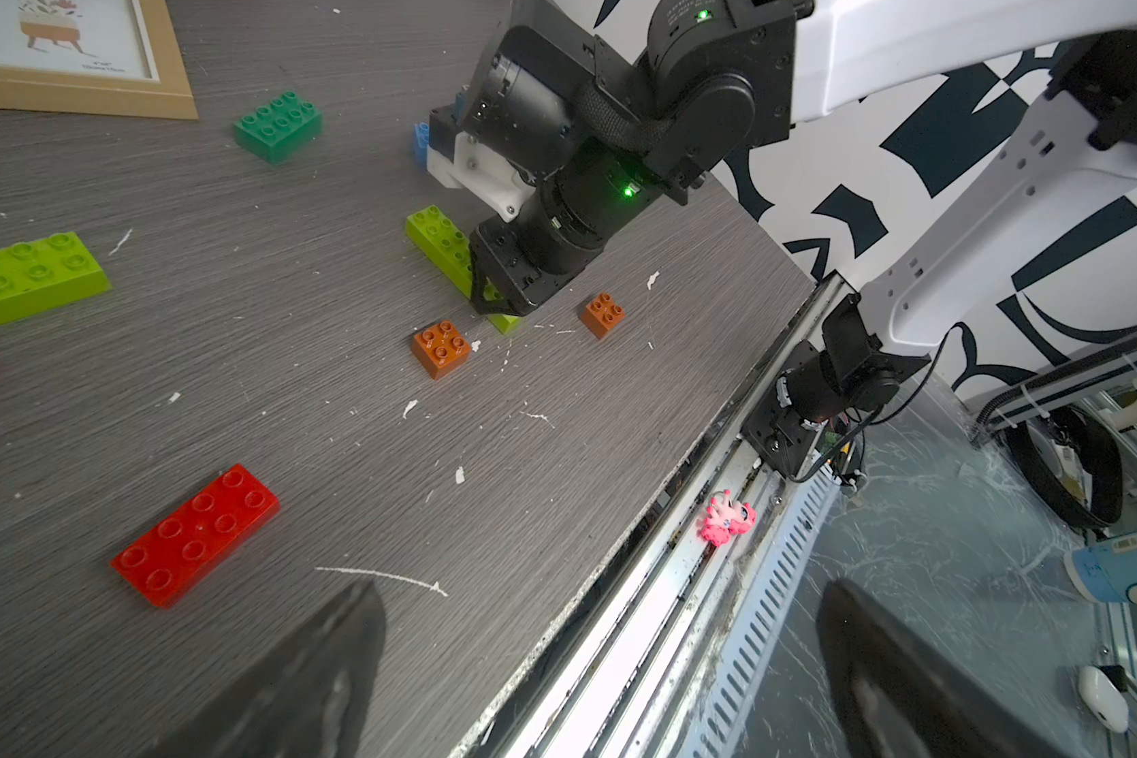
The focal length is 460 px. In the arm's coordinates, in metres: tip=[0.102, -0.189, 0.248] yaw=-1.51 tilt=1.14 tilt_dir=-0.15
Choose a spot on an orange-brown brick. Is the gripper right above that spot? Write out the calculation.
Orange-brown brick: at (442, 351)
Going straight down, the gripper lands at: (422, 669)
Gap right in the picture ≈ -0.028 m (measured parallel to the ground, though from here the point appears right of the landing spot)
Gap up in the picture ≈ 0.192 m
Picture right, in the arm's axes = (cos(yaw), sin(yaw)) = (cos(-1.51), sin(-1.51)) = (0.061, -0.998)
Picture up, in the arm's axes = (-sin(yaw), cos(yaw)) = (0.998, 0.061)
Move = gap right × picture right + gap up × picture up = -0.028 × (0.061, -0.998) + 0.192 × (0.998, 0.061) = (0.190, 0.040) m
Target = tip + move = (0.102, -0.189) + (0.190, 0.040) = (0.292, -0.149) m
Length of the move = √(0.190² + 0.040²) = 0.194 m
Lined up (within 0.02 m)? 0.194 ≥ 0.02, so no
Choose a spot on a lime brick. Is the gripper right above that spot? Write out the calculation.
Lime brick: at (428, 225)
Going straight down, the gripper lands at: (422, 669)
Gap right in the picture ≈ -0.064 m
Gap up in the picture ≈ 0.305 m
Picture right, in the arm's axes = (cos(yaw), sin(yaw)) = (cos(-1.51), sin(-1.51)) = (0.061, -0.998)
Picture up, in the arm's axes = (-sin(yaw), cos(yaw)) = (0.998, 0.061)
Move = gap right × picture right + gap up × picture up = -0.064 × (0.061, -0.998) + 0.305 × (0.998, 0.061) = (0.300, 0.082) m
Target = tip + move = (0.102, -0.189) + (0.300, 0.082) = (0.402, -0.107) m
Length of the move = √(0.300² + 0.082²) = 0.311 m
Lined up (within 0.02 m)? 0.311 ≥ 0.02, so no
